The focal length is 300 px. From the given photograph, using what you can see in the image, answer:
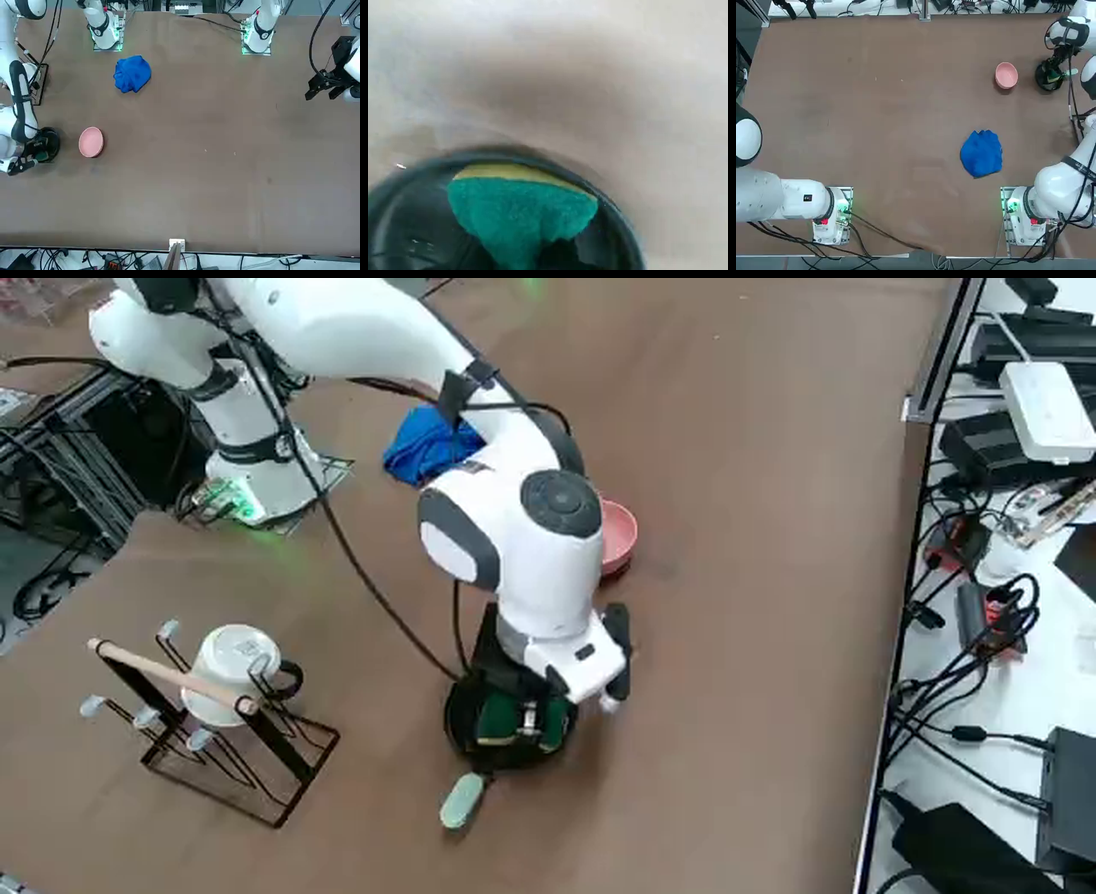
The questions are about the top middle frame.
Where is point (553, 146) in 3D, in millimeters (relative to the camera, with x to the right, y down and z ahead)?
(3, 6, 155)

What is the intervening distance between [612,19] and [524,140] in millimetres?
71

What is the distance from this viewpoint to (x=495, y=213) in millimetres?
120

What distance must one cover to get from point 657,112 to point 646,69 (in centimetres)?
2.3

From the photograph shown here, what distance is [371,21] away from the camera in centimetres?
13.4

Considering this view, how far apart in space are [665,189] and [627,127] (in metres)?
0.044

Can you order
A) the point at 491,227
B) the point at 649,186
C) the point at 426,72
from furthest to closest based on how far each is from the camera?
the point at 649,186
the point at 426,72
the point at 491,227

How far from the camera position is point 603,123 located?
0.152 metres

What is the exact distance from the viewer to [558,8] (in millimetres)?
135

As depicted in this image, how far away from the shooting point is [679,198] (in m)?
0.167

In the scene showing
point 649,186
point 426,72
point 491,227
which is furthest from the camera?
point 649,186

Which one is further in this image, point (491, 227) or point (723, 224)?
point (723, 224)

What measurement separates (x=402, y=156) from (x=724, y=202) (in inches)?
7.15

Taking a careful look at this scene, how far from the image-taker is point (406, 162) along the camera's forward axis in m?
0.155

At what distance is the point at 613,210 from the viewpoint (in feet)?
0.470

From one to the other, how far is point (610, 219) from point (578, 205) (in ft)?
0.117

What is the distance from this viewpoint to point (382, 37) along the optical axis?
0.136 metres

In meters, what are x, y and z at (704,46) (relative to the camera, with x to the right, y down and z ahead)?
(0.074, -0.041, 0.142)

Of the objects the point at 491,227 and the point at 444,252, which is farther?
the point at 444,252

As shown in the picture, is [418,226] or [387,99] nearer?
[387,99]

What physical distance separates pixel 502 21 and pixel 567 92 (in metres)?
0.044

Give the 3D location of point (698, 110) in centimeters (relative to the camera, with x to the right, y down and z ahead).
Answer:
(7.6, -1.2, 15.2)

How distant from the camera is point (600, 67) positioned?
5.65 inches
